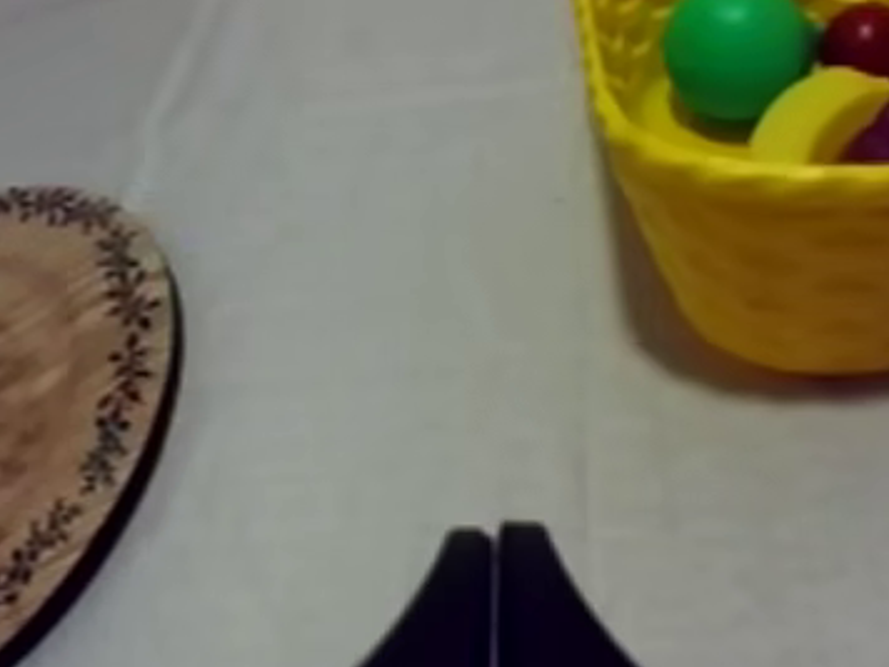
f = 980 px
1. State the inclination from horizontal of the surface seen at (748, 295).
roughly 80 deg
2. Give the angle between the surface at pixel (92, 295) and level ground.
roughly 8 deg
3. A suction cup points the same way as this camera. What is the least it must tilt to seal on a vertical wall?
roughly 47 deg
